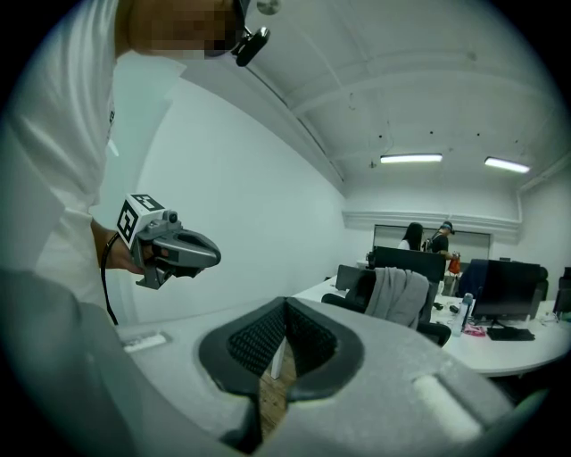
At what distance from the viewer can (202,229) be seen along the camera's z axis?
3.873 feet

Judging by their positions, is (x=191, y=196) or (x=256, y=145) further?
(x=256, y=145)

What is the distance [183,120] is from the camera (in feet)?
2.89

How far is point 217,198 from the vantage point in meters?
1.27

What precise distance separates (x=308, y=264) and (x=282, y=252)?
2.803ft

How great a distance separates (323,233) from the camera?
120.06 inches

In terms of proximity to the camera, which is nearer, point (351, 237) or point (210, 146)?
point (210, 146)

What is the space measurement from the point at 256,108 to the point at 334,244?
3.54 meters

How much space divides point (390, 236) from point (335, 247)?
1.88m

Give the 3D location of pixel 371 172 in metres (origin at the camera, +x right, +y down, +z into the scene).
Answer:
(2.743, -1.816, 3.769)

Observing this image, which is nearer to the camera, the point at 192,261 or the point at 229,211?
the point at 192,261

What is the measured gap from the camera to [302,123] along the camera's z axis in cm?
249.3

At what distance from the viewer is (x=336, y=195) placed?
11.877 feet

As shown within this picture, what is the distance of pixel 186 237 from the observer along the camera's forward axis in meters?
0.23

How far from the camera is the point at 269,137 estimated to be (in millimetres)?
1706

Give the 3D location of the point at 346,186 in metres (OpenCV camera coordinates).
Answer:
(2.054, -1.467, 4.307)

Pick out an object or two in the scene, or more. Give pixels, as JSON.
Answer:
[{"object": "chair", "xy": [362, 290]}]

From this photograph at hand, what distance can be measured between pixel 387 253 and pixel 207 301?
6.128 ft
